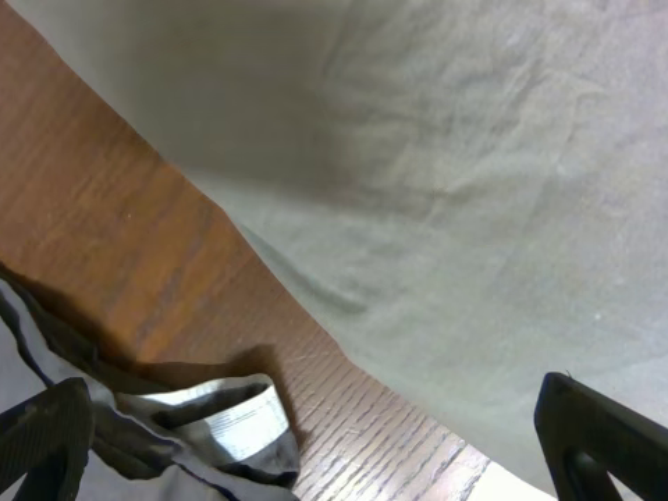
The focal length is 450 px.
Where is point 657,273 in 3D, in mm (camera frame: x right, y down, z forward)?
(136, 10, 195)

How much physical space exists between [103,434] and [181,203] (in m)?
0.125

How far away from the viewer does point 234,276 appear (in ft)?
0.761

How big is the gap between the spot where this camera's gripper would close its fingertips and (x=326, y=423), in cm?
14.7

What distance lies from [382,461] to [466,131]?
6.46 inches

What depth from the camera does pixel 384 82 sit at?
184 mm

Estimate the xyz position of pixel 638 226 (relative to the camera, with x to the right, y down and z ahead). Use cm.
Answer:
(12.7, -1.0, 19.5)

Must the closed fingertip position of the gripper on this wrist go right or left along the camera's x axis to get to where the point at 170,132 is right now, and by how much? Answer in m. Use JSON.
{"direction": "left", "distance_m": 0.067}

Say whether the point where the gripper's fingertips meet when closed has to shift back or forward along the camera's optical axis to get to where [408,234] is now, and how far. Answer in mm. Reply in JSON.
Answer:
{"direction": "forward", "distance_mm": 94}

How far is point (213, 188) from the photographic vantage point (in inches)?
7.72

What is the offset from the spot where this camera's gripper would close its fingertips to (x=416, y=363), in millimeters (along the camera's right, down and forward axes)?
(41, 15, 104)

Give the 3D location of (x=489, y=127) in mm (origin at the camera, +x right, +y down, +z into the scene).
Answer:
(63, -51, 188)

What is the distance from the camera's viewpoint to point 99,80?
0.648 feet

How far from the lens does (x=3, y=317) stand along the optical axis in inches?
9.09

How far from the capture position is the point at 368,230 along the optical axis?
0.189 meters

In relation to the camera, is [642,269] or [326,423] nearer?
[642,269]

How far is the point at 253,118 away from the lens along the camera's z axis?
189 millimetres

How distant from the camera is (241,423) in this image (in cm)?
22.1

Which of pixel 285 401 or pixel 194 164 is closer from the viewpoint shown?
pixel 194 164

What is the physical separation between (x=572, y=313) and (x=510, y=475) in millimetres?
92

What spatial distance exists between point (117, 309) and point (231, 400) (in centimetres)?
7.7

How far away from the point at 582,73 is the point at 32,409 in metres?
0.220

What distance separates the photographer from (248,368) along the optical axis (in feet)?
0.764

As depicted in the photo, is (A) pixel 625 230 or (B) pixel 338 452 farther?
(B) pixel 338 452
